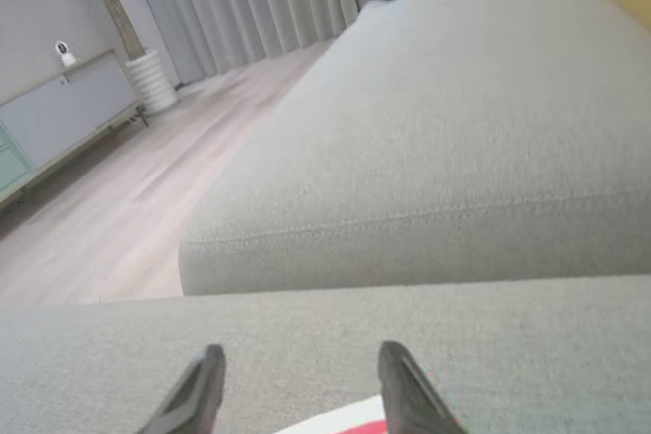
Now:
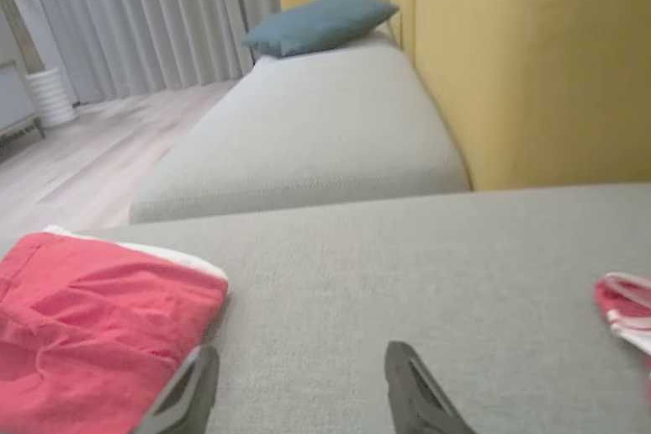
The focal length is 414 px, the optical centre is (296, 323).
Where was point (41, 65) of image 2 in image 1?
[141, 48]
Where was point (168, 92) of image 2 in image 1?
[267, 60]
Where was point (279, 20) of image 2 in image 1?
out of view
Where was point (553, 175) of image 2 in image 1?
out of view
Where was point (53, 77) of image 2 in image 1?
[153, 61]
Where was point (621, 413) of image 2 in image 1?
out of view
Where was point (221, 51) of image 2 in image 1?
[323, 4]
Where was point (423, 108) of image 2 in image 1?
[648, 44]
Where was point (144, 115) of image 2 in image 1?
[241, 90]
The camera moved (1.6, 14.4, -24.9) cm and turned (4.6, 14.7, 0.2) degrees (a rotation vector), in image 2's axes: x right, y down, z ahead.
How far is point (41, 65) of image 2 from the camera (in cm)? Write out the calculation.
Match in image 1: (141, 48)
Lens distortion: too large to triangulate
Estimated depth ≈ 291.1 cm
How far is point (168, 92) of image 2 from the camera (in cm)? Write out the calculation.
Match in image 1: (267, 60)
Lens distortion: small
Without the rotation = (267, 60) rotated by (-4.6, -14.7, -0.2) degrees = (159, 93)
Parallax in x = 159 − 168 = -9 px, too small to triangulate
Estimated depth ≈ 343.4 cm
